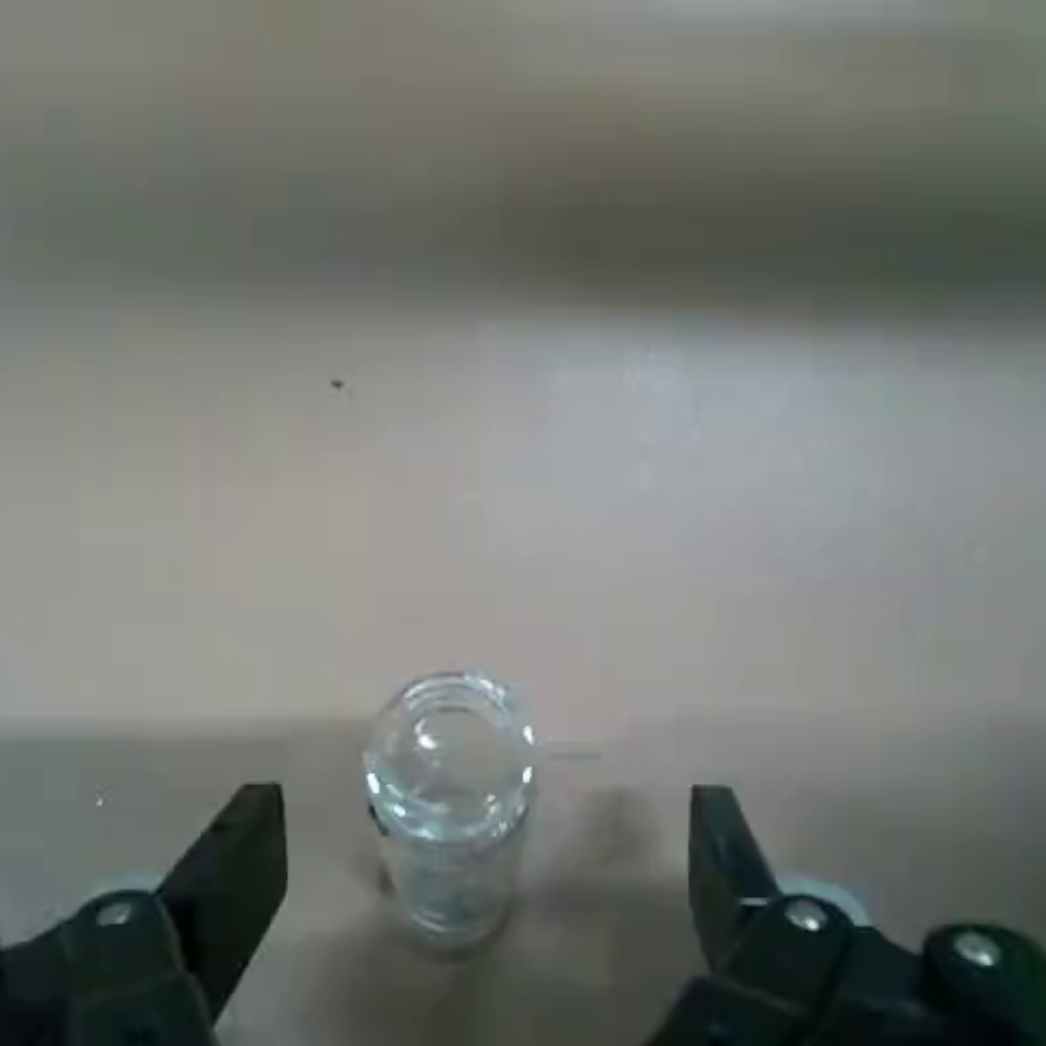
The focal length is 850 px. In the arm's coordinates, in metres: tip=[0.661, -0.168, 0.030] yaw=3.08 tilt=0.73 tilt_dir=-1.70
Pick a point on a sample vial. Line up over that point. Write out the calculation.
Sample vial: pixel (456, 818)
Where the gripper would land: (490, 809)
Error right in the image: about -0.005 m
Error up in the image: about -0.008 m
Image right, in the arm's axes = (cos(yaw), sin(yaw)) = (cos(3.08), sin(3.08)) = (-0.998, 0.062)
Image up, in the arm's axes = (-sin(yaw), cos(yaw)) = (-0.062, -0.998)
Move = error right * image right + error up * image up = -0.005 * (-0.998, 0.062) + (-0.008) * (-0.062, -0.998) = (0.005, 0.008) m
Target = tip + move = (0.661, -0.168) + (0.005, 0.008) = (0.666, -0.160) m
Distance to move = sqrt(0.005^2 + 0.008^2) = 0.009 m
Lined up before the move (within 0.02 m)? 0.009 < 0.02, so yes
